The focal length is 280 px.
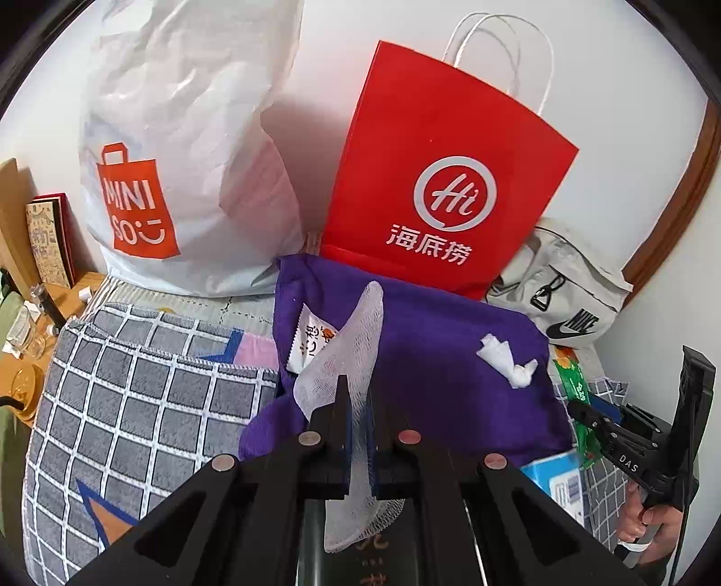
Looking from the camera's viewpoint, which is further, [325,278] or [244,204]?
[325,278]

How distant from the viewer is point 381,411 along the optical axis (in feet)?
0.285

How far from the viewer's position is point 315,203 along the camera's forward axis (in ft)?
1.132

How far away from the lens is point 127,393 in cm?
18.0

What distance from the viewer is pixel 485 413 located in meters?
0.276

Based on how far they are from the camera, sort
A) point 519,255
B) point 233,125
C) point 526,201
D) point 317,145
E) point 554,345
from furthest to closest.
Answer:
point 554,345 → point 519,255 → point 317,145 → point 526,201 → point 233,125

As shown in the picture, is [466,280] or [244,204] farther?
[466,280]

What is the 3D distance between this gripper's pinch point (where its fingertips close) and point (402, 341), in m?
0.183

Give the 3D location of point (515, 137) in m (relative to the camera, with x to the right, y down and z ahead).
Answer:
(0.147, -0.162, 0.186)

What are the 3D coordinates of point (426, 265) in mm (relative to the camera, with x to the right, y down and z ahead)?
(81, -55, 311)

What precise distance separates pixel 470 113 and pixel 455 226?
0.121 m

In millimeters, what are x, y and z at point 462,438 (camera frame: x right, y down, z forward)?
(110, 129, 250)

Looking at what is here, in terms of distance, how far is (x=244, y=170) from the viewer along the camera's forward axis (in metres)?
0.163

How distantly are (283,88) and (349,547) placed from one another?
42.9 centimetres

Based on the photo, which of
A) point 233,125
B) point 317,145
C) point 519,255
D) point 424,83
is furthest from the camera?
point 519,255

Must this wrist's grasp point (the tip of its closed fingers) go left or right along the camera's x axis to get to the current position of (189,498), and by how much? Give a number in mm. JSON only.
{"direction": "left", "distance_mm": 39}

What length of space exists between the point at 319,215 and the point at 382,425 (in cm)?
31.6

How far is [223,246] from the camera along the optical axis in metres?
0.203

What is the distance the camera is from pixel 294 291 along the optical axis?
0.866ft

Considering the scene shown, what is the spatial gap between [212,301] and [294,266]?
0.323ft

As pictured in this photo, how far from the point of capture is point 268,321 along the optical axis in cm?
27.8

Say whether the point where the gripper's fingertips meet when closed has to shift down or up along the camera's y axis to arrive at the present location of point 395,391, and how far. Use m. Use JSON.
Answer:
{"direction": "down", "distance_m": 0.043}

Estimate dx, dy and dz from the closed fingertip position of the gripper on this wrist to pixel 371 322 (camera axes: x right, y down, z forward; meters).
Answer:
(0.008, -0.030, 0.001)

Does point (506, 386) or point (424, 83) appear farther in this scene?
point (506, 386)

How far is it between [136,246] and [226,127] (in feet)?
0.428

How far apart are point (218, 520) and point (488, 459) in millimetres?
69

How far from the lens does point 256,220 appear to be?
21.0 centimetres
